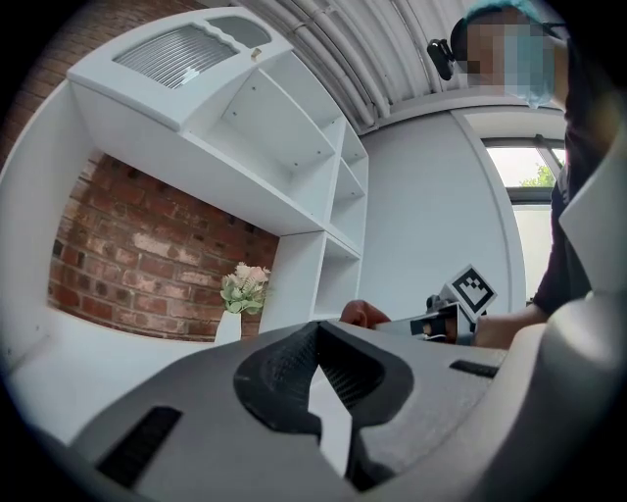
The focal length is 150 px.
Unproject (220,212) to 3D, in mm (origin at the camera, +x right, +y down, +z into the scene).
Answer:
(-342, -136, 482)

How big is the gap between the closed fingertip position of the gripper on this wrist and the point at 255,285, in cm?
33.8

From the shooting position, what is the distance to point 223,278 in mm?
405

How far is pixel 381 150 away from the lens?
1.191 meters

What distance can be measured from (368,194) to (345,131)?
1.928 feet

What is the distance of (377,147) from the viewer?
4.029ft

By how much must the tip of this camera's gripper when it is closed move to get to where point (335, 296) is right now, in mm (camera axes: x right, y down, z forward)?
(88, 163, 544)

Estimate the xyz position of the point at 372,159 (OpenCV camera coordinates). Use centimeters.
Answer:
(55.3, -85.5, 122.6)

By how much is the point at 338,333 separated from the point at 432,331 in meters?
0.165

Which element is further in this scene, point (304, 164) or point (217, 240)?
point (304, 164)

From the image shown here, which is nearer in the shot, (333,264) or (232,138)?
(232,138)

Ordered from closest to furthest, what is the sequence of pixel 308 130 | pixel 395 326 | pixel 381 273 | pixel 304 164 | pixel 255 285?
pixel 395 326, pixel 255 285, pixel 308 130, pixel 304 164, pixel 381 273

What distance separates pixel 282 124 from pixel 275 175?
0.212 m

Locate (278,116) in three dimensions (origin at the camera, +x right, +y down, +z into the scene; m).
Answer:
(-0.118, -0.441, 0.386)

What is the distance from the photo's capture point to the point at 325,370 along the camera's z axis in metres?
0.093

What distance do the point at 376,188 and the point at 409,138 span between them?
639 millimetres

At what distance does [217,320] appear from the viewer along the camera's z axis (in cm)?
46.0

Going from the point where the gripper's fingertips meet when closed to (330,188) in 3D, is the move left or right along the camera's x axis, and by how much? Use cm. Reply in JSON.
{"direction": "right", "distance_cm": 4.6}

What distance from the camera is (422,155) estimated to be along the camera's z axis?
36.60 inches

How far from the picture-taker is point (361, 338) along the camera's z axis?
0.077m

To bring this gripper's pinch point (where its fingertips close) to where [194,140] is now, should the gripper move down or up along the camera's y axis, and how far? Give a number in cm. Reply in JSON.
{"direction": "up", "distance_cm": 23.6}

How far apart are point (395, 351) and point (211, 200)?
1.674 feet

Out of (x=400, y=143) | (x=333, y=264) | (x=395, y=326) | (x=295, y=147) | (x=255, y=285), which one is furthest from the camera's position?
(x=400, y=143)

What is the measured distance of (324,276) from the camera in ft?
2.376

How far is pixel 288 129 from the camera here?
43.8 centimetres

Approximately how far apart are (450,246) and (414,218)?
29.4cm

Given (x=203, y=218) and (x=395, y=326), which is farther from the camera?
(x=203, y=218)
